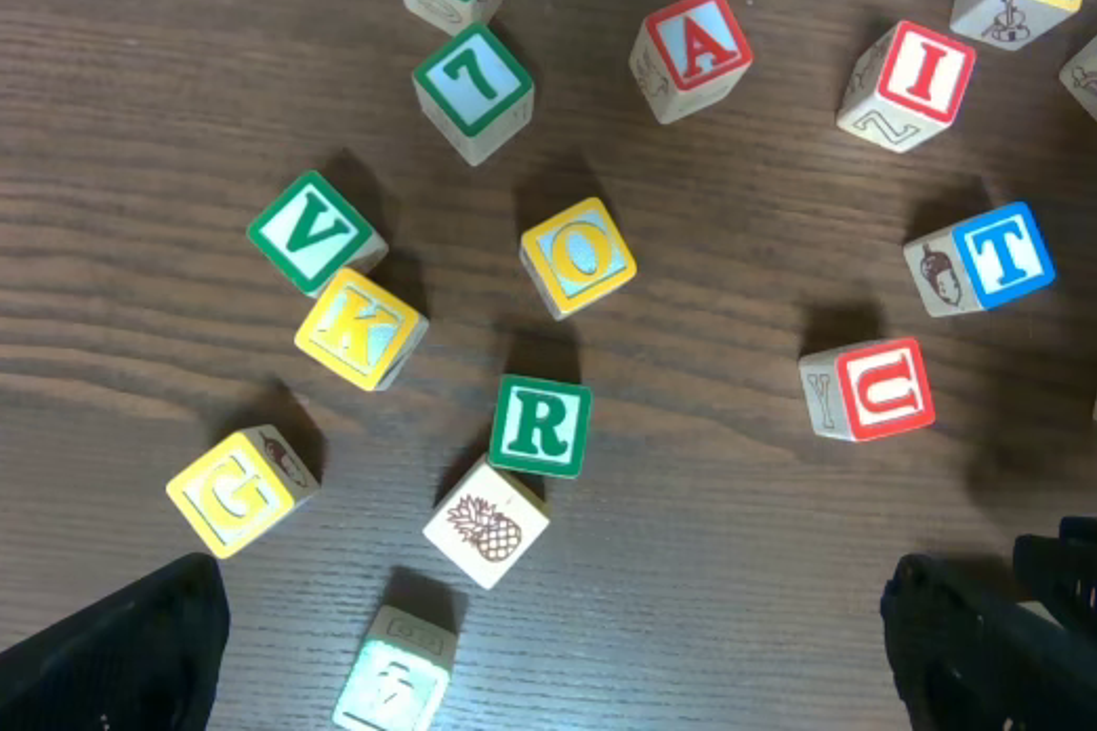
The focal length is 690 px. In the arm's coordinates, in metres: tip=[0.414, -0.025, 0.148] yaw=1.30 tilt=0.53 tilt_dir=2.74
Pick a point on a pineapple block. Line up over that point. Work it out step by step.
Pineapple block: pixel (490, 519)
Where the gripper would land: (515, 484)
Gap right in the image ~ -0.007 m
Gap up in the image ~ -0.010 m
Image right, in the arm's axes = (cos(yaw), sin(yaw)) = (cos(1.30), sin(1.30)) = (0.267, 0.964)
Image up, in the arm's axes = (-sin(yaw), cos(yaw)) = (-0.964, 0.267)
Move = gap right * image right + gap up * image up = -0.007 * (0.267, 0.964) + (-0.010) * (-0.964, 0.267) = (0.008, -0.009) m
Goal = tip + move = (0.414, -0.025) + (0.008, -0.009) = (0.422, -0.034) m
Length of the move = sqrt(0.008**2 + (-0.009)**2) = 0.012 m
Already lined up (within 0.02 m)? 0.012 < 0.02, so yes
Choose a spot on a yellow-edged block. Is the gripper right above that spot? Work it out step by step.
Yellow-edged block: pixel (364, 328)
Where the gripper would land: (515, 484)
Gap right in the image ~ -0.049 m
Gap up in the image ~ 0.050 m
Image right, in the arm's axes = (cos(yaw), sin(yaw)) = (cos(1.30), sin(1.30)) = (0.267, 0.964)
Image up, in the arm's axes = (-sin(yaw), cos(yaw)) = (-0.964, 0.267)
Move = gap right * image right + gap up * image up = -0.049 * (0.267, 0.964) + 0.050 * (-0.964, 0.267) = (-0.061, -0.034) m
Goal = tip + move = (0.414, -0.025) + (-0.061, -0.034) = (0.353, -0.059) m
Length of the move = sqrt((-0.061)**2 + (-0.034)**2) = 0.070 m
Lined up (within 0.02 m)? 0.070 >= 0.02, so no
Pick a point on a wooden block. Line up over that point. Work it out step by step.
Wooden block: pixel (238, 490)
Where the gripper would land: (515, 484)
Gap right in the image ~ -0.087 m
Gap up in the image ~ -0.002 m
Image right, in the arm's axes = (cos(yaw), sin(yaw)) = (cos(1.30), sin(1.30)) = (0.267, 0.964)
Image up, in the arm's axes = (-sin(yaw), cos(yaw)) = (-0.964, 0.267)
Move = gap right * image right + gap up * image up = -0.087 * (0.267, 0.964) + (-0.002) * (-0.964, 0.267) = (-0.021, -0.084) m
Goal = tip + move = (0.414, -0.025) + (-0.021, -0.084) = (0.393, -0.109) m
Length of the move = sqrt((-0.021)**2 + (-0.084)**2) = 0.087 m
Already lined up (within 0.02 m)? 0.087 >= 0.02, so no
